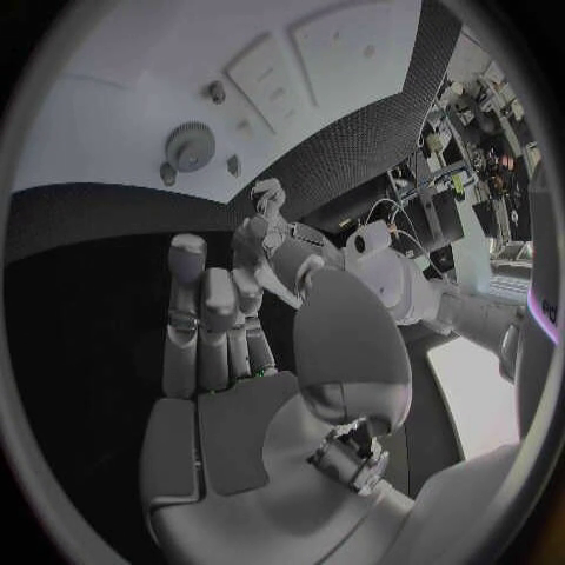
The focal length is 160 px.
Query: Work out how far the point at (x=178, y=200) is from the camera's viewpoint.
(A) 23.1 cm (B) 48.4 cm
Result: (A) 23.1 cm
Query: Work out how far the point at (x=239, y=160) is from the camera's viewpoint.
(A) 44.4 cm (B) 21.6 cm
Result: (B) 21.6 cm
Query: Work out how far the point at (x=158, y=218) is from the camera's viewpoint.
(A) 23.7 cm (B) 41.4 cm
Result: (A) 23.7 cm
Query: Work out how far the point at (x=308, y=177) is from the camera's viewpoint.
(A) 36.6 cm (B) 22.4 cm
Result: (A) 36.6 cm
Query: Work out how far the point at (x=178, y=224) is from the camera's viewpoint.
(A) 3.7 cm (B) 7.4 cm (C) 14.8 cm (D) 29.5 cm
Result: (D) 29.5 cm
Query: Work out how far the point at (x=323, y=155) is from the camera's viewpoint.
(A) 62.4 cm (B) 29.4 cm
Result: (B) 29.4 cm
